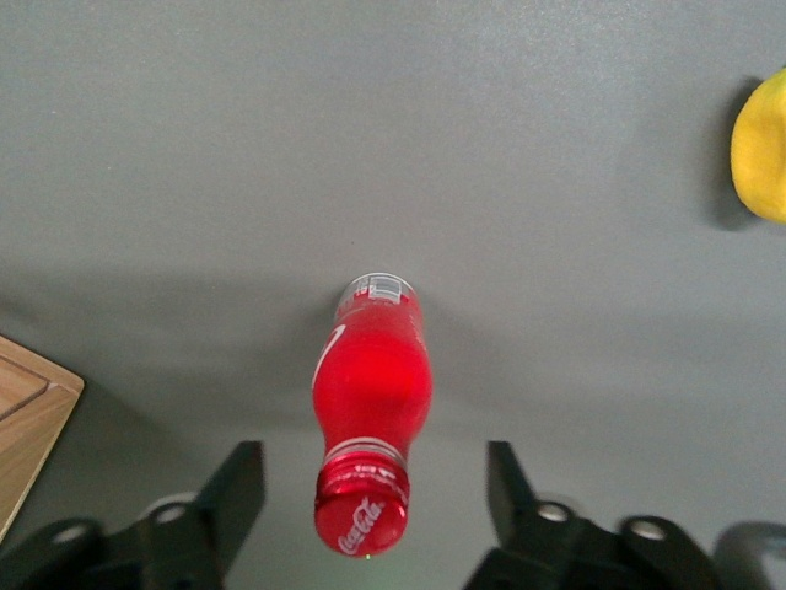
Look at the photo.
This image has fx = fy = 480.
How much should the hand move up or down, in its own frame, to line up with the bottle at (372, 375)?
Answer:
2.2 cm up.
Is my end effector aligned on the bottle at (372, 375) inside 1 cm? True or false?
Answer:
False.
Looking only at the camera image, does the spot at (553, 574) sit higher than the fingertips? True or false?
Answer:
False.
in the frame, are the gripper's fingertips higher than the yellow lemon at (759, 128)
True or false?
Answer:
False.
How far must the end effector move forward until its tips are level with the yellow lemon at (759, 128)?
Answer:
~12.8 cm.
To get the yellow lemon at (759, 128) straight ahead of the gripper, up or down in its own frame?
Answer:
Up.
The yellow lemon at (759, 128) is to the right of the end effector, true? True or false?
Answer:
True.
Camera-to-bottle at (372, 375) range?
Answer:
~17.1 cm.
